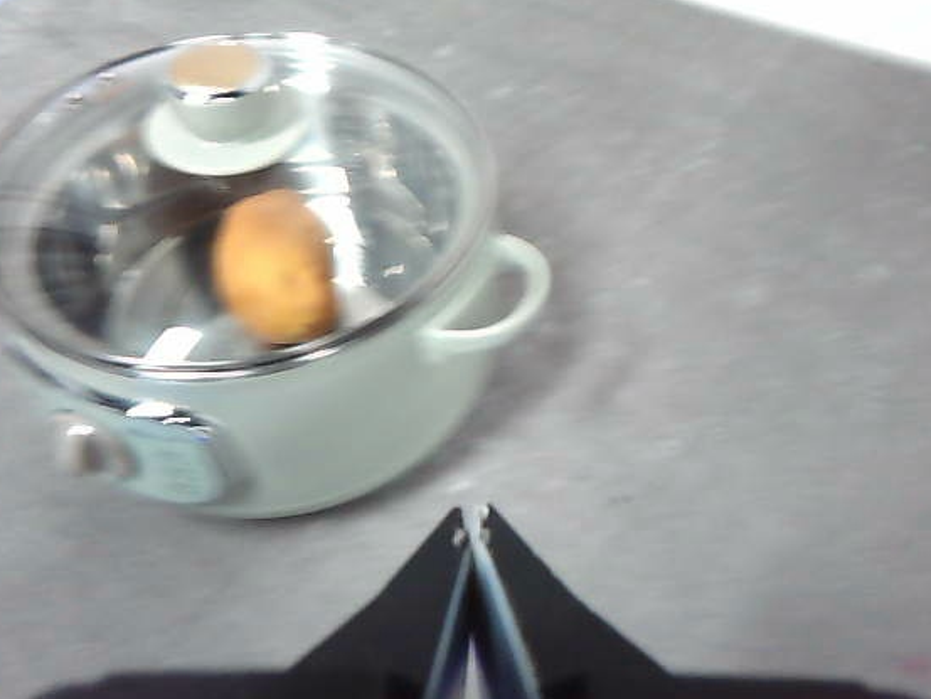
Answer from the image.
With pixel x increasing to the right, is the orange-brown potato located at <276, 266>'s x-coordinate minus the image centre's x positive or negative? negative
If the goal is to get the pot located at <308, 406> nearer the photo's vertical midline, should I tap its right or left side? left
